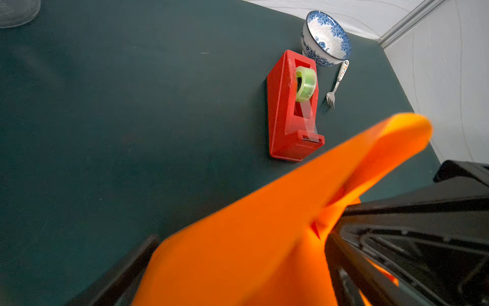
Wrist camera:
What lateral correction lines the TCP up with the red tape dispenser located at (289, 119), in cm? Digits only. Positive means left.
-7.3
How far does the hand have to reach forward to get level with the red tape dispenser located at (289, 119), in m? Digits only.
0.179
